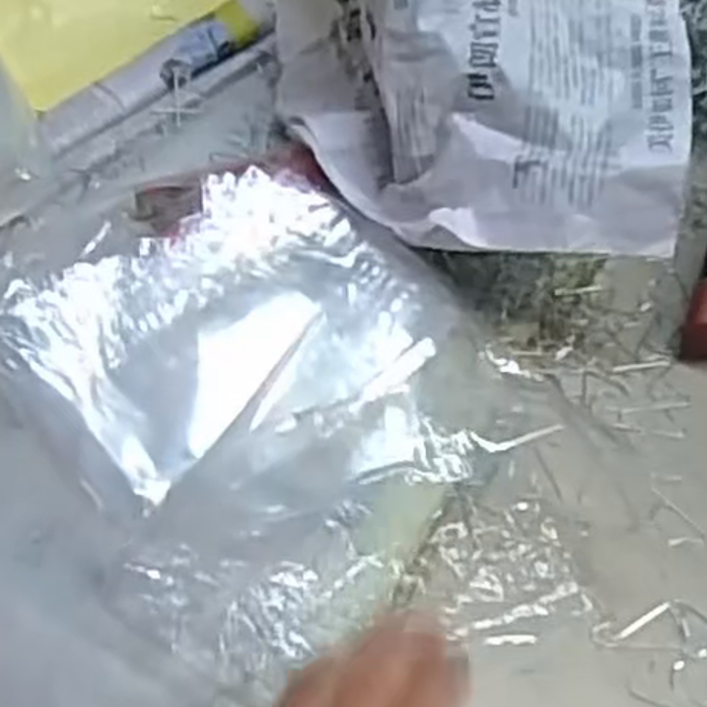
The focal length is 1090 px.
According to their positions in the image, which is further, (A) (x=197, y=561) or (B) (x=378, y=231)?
(B) (x=378, y=231)

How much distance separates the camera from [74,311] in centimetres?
49.9

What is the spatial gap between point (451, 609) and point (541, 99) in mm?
227

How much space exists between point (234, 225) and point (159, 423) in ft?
0.382

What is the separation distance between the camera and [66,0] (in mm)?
649

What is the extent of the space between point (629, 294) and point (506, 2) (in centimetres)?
15.1

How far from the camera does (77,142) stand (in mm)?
600

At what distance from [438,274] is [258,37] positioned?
0.217 m

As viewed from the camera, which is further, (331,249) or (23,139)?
(23,139)

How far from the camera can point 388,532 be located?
1.481 feet

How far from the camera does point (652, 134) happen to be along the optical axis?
1.563 feet

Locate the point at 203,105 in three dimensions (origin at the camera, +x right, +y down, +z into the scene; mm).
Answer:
(-86, -142, 635)

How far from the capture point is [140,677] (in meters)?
0.400

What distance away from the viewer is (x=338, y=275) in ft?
1.694

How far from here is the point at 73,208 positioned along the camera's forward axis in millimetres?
569

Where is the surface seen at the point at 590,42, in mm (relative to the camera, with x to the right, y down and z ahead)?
(108, -142, 510)

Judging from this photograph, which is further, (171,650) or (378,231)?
(378,231)

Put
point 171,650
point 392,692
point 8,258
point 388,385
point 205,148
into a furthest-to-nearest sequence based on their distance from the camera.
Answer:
point 205,148 → point 8,258 → point 388,385 → point 171,650 → point 392,692

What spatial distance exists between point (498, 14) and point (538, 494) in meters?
0.218

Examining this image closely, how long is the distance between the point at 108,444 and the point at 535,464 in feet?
0.599

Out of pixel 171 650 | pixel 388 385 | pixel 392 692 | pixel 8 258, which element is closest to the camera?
pixel 392 692

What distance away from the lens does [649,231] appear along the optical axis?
47.6cm

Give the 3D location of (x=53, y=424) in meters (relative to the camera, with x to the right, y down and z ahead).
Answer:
(-0.128, 0.031, 0.463)
